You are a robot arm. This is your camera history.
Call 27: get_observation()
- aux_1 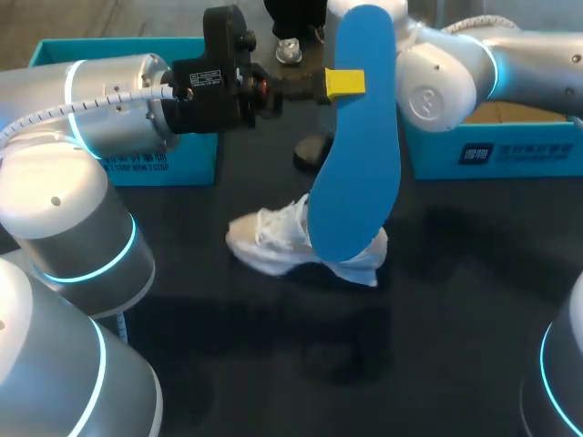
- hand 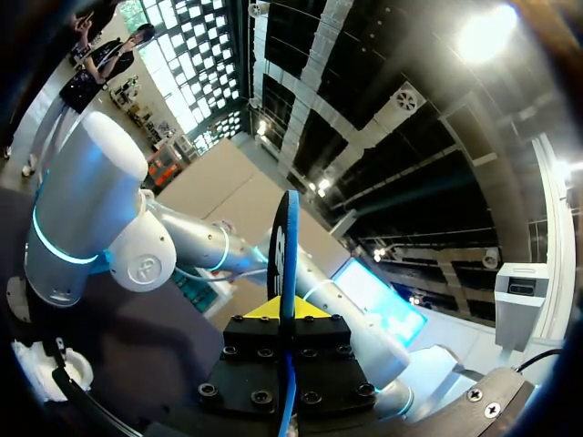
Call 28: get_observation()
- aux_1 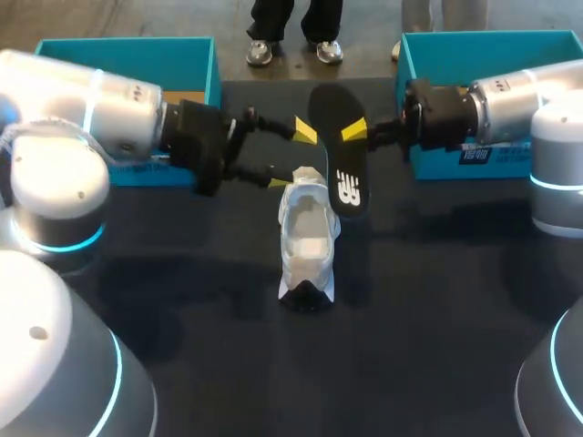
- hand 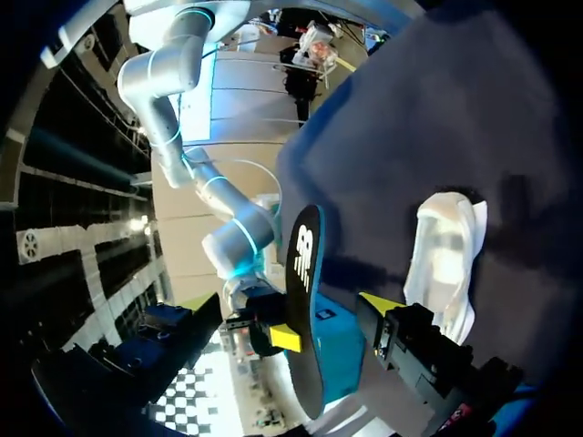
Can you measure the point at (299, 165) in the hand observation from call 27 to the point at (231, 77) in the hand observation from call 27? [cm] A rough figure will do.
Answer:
507 cm
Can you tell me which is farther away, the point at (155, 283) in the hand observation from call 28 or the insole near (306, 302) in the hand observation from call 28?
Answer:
The point at (155, 283) in the hand observation from call 28
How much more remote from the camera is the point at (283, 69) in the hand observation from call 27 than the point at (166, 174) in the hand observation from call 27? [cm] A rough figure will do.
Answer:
141 cm
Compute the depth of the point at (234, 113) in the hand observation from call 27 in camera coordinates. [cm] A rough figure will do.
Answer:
746 cm
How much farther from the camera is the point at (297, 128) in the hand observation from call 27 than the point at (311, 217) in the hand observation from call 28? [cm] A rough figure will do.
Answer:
649 cm
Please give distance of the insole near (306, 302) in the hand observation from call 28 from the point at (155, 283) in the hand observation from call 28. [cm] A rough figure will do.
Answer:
823 cm
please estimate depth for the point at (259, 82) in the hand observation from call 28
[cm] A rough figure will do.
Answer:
204 cm
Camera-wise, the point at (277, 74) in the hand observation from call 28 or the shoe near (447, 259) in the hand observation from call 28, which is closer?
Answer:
The shoe near (447, 259) in the hand observation from call 28
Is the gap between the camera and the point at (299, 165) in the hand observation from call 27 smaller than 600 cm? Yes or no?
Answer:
No
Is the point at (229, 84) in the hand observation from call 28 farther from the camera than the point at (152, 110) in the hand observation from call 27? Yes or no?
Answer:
No
